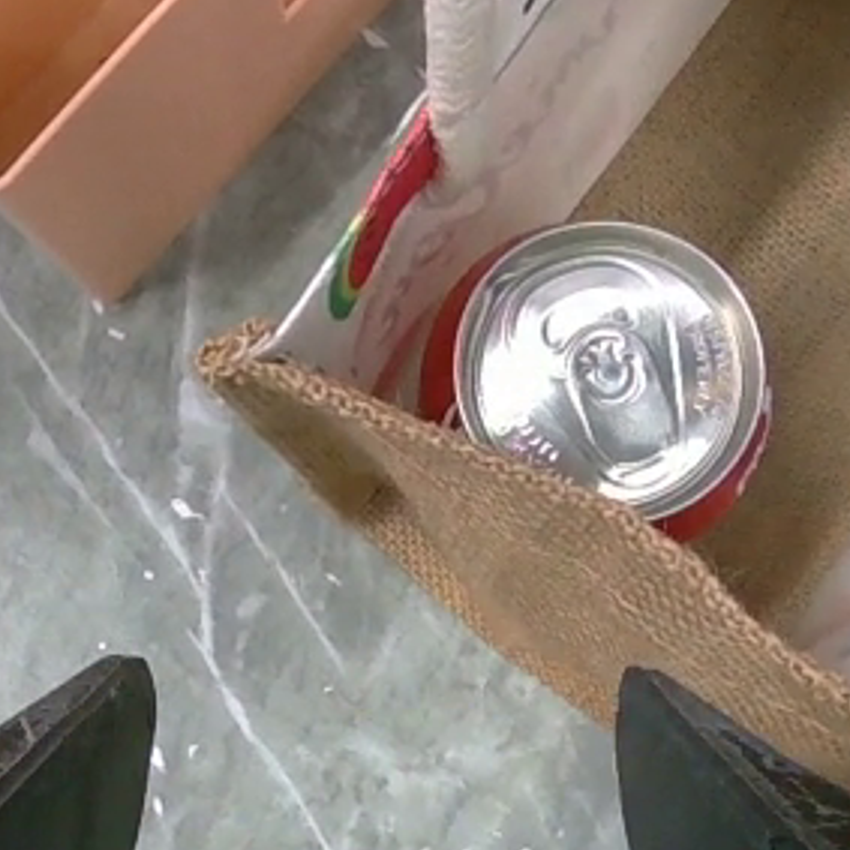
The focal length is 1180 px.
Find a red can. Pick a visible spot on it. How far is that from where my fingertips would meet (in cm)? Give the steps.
Where the fingertips would meet: at (403, 697), depth ~ 14.9 cm
Red can: at (593, 346), depth ~ 20.4 cm
Ahead = object depth - fingertip depth = 20.4 - 14.9 = 5.5 cm
Right of the fingertips ~ 3.3 cm
Down from the fingertips ~ -5.4 cm
Straight-line distance = sqrt(ahead**2 + right**2 + down**2) = sqrt(5.5**2 + 3.3**2 + (-5.4)**2) = 8.4 cm
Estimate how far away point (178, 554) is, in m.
0.320
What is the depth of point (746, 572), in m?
0.310
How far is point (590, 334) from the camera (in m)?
0.204
